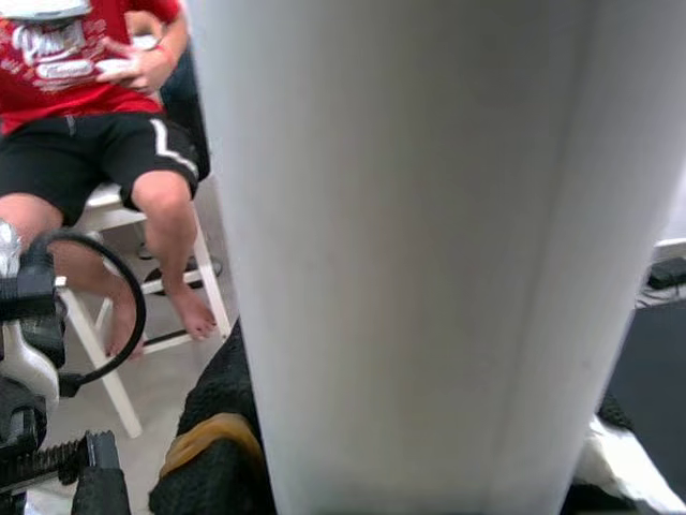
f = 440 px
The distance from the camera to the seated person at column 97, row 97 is 92.3 centimetres.
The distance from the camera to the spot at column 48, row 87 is 90.2 centimetres.
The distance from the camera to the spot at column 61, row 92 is 90.9 centimetres.
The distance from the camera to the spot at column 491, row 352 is 4.9 centimetres.
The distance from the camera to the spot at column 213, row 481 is 6.5 centimetres.
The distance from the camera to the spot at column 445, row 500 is 6.1 centimetres.
